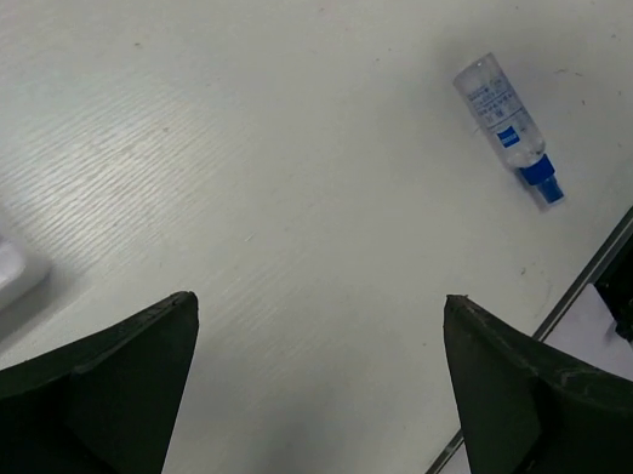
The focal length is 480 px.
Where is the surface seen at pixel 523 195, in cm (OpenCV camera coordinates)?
(17.1, -3.4, 38.8)

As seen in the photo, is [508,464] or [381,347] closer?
[508,464]

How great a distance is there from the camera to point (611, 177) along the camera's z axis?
16.79 inches

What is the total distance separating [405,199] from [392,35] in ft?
0.409

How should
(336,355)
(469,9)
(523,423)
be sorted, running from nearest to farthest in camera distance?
(523,423) → (336,355) → (469,9)

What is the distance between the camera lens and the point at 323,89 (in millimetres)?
336

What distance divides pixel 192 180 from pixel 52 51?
0.105 metres

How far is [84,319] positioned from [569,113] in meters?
0.415

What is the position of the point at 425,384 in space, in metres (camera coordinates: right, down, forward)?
(0.079, 0.107, 0.338)

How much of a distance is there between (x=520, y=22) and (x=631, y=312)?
0.273 meters

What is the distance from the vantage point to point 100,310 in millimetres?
273

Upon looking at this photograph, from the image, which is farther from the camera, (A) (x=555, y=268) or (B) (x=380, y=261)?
(A) (x=555, y=268)

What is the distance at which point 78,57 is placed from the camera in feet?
0.932

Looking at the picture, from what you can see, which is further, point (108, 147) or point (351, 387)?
point (351, 387)

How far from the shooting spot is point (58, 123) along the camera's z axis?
10.90 inches

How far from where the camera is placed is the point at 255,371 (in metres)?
0.299

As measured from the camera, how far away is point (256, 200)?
31.1 centimetres

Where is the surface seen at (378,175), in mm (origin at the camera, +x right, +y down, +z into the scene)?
(45, -44, 344)

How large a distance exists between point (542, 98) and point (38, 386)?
1.420 ft

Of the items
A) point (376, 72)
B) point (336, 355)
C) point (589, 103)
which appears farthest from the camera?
point (589, 103)

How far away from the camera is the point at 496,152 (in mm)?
383

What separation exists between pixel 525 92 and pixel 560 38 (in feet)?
0.240

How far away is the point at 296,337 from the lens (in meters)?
0.311
